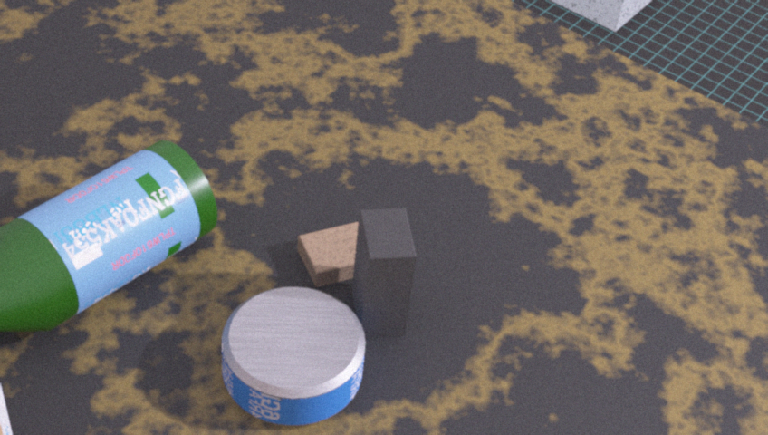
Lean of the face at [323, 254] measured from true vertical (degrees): 90°
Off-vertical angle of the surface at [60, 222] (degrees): 83°
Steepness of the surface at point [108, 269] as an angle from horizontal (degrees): 76°
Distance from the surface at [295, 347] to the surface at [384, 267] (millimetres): 70 mm
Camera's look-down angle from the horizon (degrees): 44°
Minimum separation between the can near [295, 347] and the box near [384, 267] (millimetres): 8 mm
